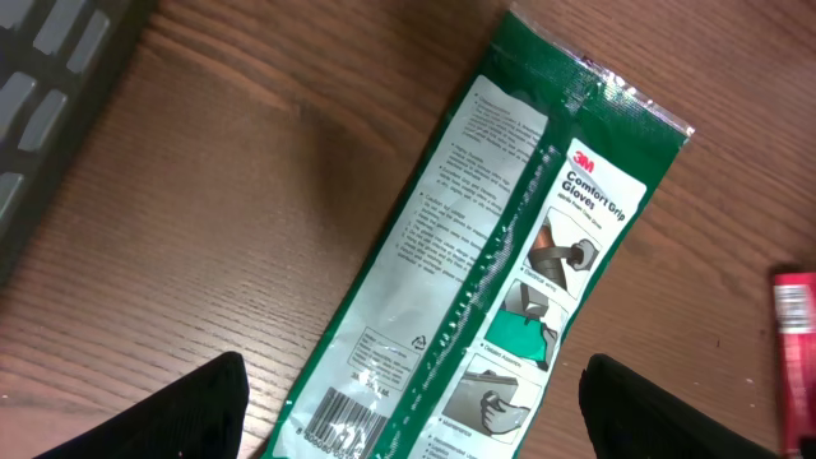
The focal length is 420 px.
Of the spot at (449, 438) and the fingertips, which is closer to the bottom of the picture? The spot at (449, 438) is closer to the bottom edge than the fingertips.
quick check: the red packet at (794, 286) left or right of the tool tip Right.
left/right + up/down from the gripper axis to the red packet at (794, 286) It's 27 centimeters to the right and 9 centimeters down.
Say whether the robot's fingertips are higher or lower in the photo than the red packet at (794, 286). The robot's fingertips are lower in the photo.
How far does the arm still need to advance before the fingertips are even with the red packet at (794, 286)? Close to 18 centimeters.
